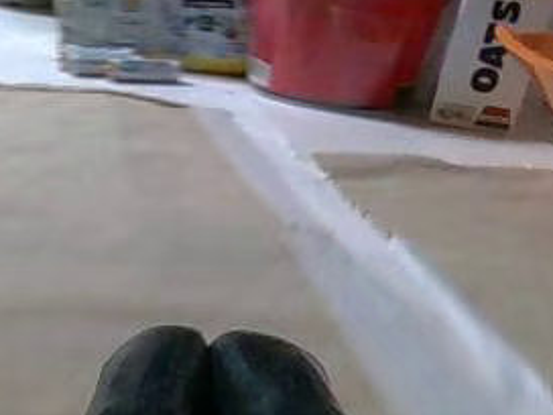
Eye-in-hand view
Tell me the distance from the viewpoint to the surface at (123, 39). No need to be exact.
22 inches, roughly.
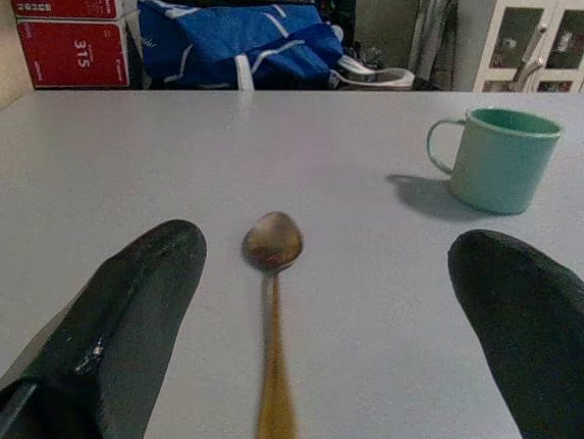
Tell me the distance from the viewpoint to the spoon at (272, 304). No need to be exact.
10 inches, roughly.
